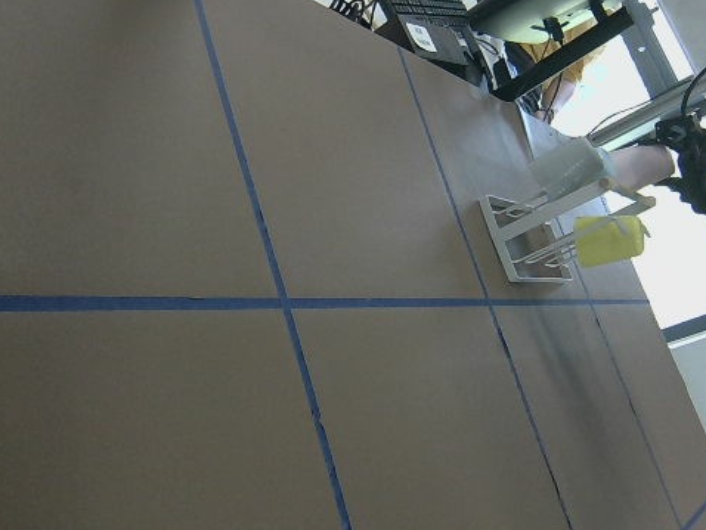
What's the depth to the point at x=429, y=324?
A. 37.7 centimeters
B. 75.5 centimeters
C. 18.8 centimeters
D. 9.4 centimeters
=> B.
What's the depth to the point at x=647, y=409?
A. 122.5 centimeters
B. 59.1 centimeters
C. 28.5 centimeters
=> A.
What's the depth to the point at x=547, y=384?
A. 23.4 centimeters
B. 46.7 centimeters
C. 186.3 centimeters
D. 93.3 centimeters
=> D.
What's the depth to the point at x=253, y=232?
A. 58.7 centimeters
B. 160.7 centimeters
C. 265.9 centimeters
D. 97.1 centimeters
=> A.
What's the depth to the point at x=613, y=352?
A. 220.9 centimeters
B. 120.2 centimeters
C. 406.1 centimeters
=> B.
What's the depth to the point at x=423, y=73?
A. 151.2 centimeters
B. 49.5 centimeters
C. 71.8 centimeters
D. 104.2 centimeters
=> D.
